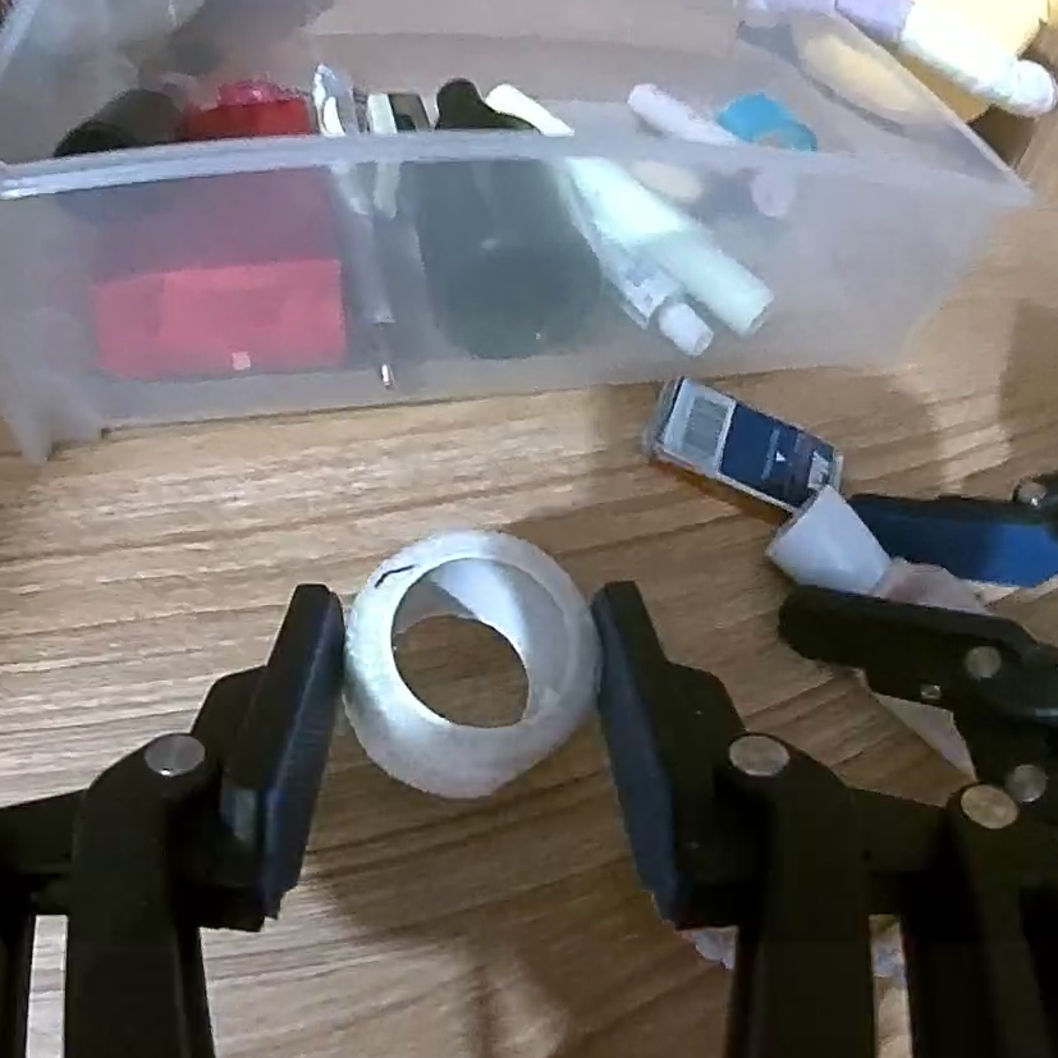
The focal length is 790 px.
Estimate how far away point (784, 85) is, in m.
0.263
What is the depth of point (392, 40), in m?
0.261
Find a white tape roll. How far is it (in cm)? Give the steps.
Position in the image: (502, 584)
Edge pixels: (354, 731), (576, 587)
Apparent size = sqrt((576 - 354)^2 + (731 - 587)^2) = 265 px
Real size: about 3.8 cm
Distance from the camera = focal length * real size / apparent size = 790 * 3.8 / 265 = 11.3 cm
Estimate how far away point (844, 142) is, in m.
0.237
